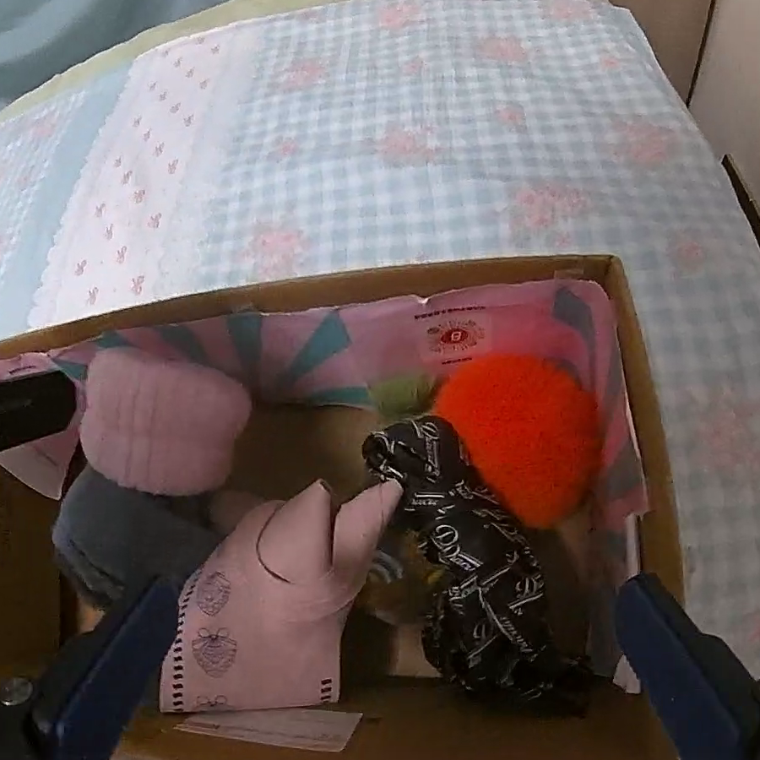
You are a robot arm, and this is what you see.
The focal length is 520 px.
Question: Splitting the image down the middle, would the left piece hold more or less of the cardboard box at 645,447 than the right piece?
Answer: less

Question: Always grabbing the rightmost remaining item in view, which of the pink fluffy scrunchie at 164,430 or the black patterned scrunchie at 476,573 gets picked second?
Answer: the pink fluffy scrunchie

Question: To move the orange pompom toward the frame edge it is already nearest, should the wrist yaw right or left?
Answer: left

Question: A person facing the same way as the camera: which side of the pink fluffy scrunchie at 164,430 is the orange pompom on for them, right or left?
Answer: right

Question: If the image were displayed upside down on a monitor, which of the black patterned scrunchie at 476,573 or the pink fluffy scrunchie at 164,430 would a viewer see further up the screen?
Answer: the black patterned scrunchie

Question: To drag a selection box from the center of the black patterned scrunchie at 476,573 to the center of the orange pompom in top-origin pixel coordinates, would the y displacement be negative or positive?
Answer: negative

